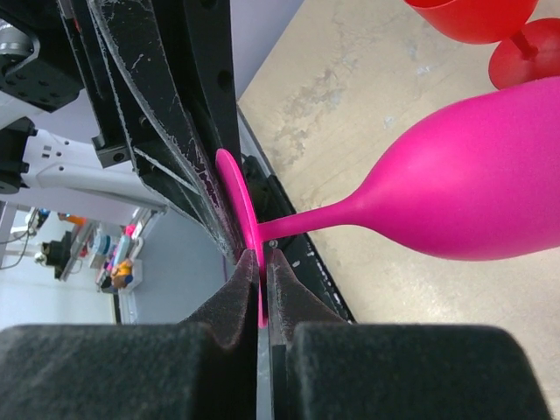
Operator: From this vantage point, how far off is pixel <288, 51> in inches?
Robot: 26.5 inches
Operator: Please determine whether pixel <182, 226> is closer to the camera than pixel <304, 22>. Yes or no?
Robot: No
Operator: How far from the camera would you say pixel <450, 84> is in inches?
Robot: 16.8 inches
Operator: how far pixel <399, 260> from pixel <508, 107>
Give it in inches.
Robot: 11.4 inches
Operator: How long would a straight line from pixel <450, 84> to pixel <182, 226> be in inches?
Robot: 22.9 inches
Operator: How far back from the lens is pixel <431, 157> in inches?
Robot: 6.1 inches
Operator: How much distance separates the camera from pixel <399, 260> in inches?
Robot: 16.6 inches
